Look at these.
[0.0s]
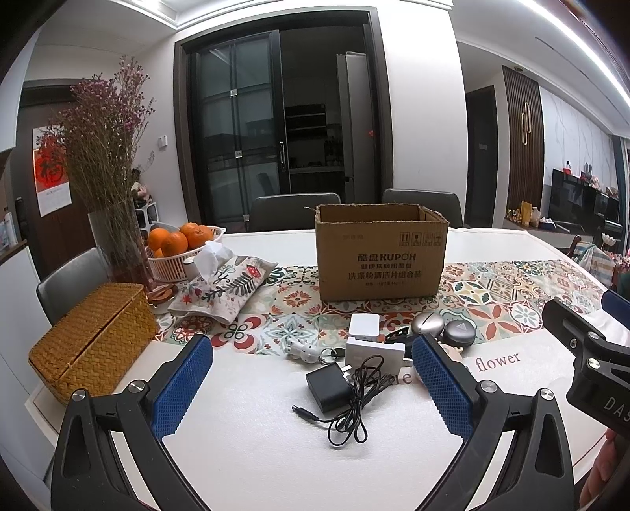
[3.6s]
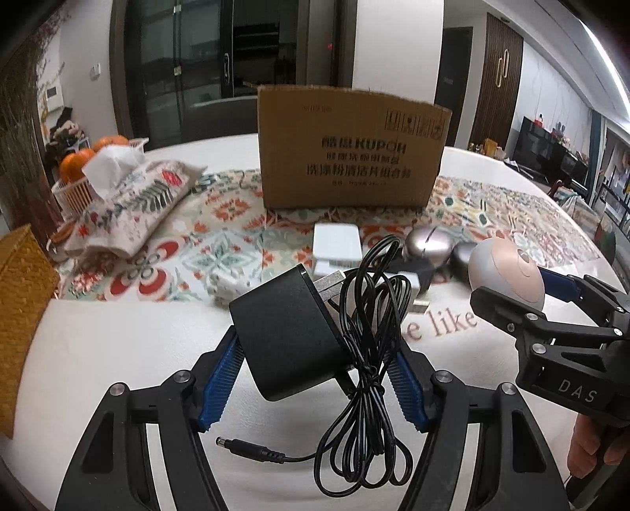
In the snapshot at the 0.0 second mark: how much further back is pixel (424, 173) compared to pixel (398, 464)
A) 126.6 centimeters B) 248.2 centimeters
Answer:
A
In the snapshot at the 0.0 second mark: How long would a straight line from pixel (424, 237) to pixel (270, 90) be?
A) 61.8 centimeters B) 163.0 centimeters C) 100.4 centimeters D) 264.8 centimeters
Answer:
B
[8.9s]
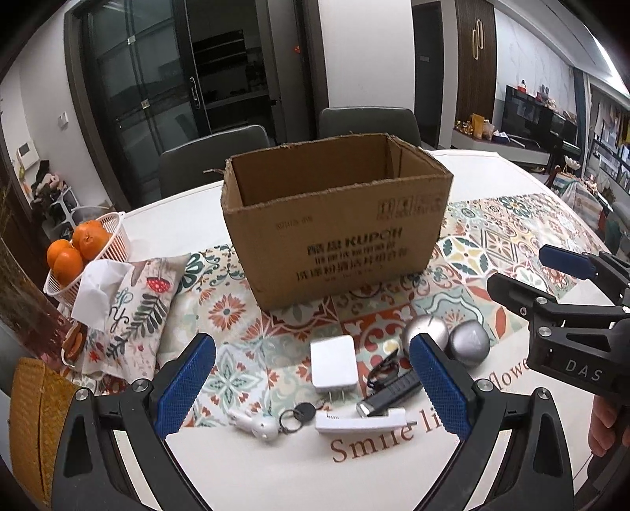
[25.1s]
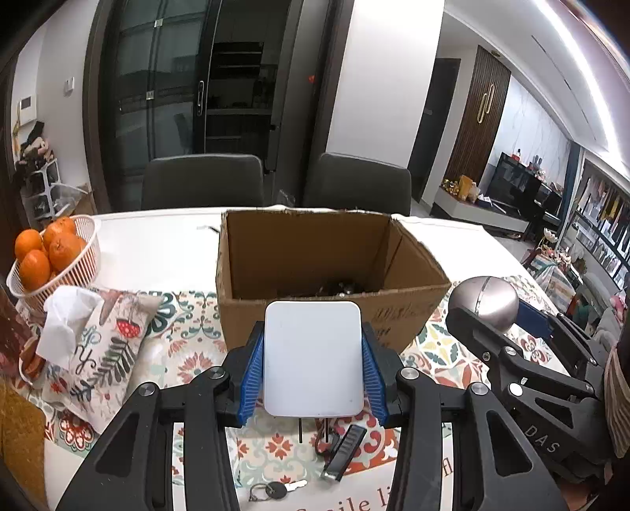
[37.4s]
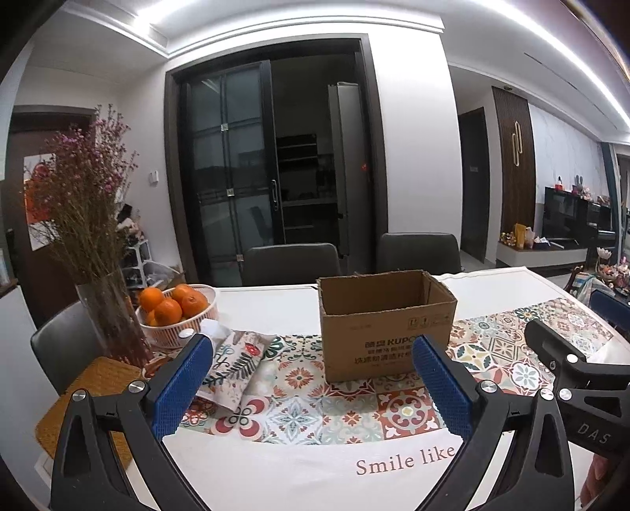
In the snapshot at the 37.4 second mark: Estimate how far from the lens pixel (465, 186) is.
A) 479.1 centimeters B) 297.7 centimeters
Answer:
B
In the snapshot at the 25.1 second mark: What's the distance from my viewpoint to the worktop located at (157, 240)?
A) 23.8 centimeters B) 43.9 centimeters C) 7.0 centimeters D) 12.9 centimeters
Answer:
B
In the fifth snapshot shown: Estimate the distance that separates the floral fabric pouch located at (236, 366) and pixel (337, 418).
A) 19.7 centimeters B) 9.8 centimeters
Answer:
A
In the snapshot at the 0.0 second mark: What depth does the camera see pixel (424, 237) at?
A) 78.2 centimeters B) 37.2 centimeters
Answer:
B
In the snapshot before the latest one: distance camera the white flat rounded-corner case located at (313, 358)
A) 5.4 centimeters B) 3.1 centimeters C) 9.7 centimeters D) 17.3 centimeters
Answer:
C
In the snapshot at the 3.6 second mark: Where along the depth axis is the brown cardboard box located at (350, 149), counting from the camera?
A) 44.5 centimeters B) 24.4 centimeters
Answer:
B
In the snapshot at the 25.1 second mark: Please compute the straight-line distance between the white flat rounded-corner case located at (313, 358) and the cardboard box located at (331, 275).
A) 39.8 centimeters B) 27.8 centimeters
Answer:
B
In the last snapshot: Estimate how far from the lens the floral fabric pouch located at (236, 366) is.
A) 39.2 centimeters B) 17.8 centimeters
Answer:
A
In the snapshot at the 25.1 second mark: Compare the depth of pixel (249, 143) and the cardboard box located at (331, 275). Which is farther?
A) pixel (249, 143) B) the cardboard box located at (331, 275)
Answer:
A
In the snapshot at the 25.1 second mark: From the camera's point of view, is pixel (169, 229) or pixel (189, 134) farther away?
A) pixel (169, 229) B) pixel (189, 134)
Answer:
B
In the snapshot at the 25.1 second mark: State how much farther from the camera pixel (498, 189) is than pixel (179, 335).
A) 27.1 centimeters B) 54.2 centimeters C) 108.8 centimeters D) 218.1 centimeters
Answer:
D
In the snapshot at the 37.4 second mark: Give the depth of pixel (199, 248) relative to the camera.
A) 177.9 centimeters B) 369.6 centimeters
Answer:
A
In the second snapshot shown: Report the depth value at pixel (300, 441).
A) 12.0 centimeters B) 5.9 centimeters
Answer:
A
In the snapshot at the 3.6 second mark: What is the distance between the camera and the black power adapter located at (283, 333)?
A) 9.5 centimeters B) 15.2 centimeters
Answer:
A
